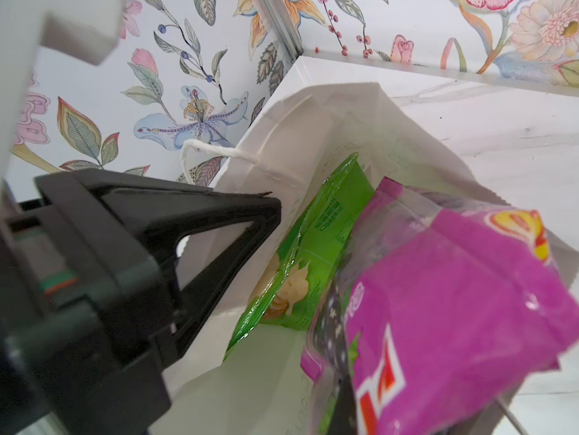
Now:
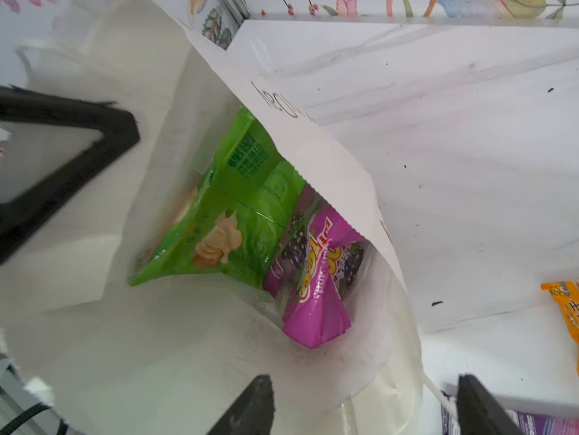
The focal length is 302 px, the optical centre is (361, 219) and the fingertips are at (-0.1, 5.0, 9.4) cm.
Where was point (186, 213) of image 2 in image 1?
[277, 275]
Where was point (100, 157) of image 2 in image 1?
[252, 244]
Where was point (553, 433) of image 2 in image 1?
out of view
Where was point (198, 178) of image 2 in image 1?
[289, 242]
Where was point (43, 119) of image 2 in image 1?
[228, 220]
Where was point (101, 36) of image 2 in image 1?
[273, 137]
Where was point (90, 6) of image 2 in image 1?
[274, 115]
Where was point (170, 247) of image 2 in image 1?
[260, 308]
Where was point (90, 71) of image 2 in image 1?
[260, 168]
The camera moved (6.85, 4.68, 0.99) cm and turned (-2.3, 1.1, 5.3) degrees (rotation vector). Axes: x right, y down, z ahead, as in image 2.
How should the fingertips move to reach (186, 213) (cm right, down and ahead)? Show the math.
Same point in image 1: (277, 275)
Lens distortion: small
Corrected for the turn = (277, 275) rotated by (2.3, -1.1, -5.3) degrees = (276, 271)
Shift in x = 276 - 186 = 90 px
Pixels from centre = 276 - 361 = -85 px
Depth = (focal length · move right - pixels from centre · move ahead) / shift = (302 · 6.85 - (-85) · 0.99) / 90 = (2068.7 - (-84.15)) / 90 = 2152.85 / 90 = 23.9 cm
Right of the camera = (x - centre x) · depth / focal length = (186 - 361) · 23.9 / 302 = -13.8 cm
Down from the camera = (y - centre y) · depth / focal length = (213 - 219) · 23.9 / 302 = -0.5 cm
From the fingertips = (right, down, depth) - fingertips = (-13.8, -0.5, 23.9) - (-0.1, 5.0, 9.4) = (-13.7, -5.5, 14.5) cm
Is that point where the fingertips would close? no
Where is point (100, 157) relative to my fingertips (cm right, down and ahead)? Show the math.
Same point in image 1: (252, 244)
Lens distortion: small
Corrected for the turn = (252, 244) rotated by (2.3, -1.1, -5.3) degrees = (248, 242)
Shift in x = 248 - 100 = 148 px
Pixels from centre = 248 - 361 = -113 px
Depth = (focal length · move right - pixels from centre · move ahead) / shift = (302 · 6.85 - (-113) · 0.99) / 148 = (2068.7 - (-111.87)) / 148 = 2180.57 / 148 = 14.7 cm
Right of the camera ≈ -12.8 cm
Down from the camera ≈ -2.8 cm
From the fingertips = (right, down, depth) - fingertips = (-12.8, -2.8, 14.7) - (-0.1, 5.0, 9.4) = (-12.7, -7.8, 5.3) cm
Is that point where the fingertips would close? no
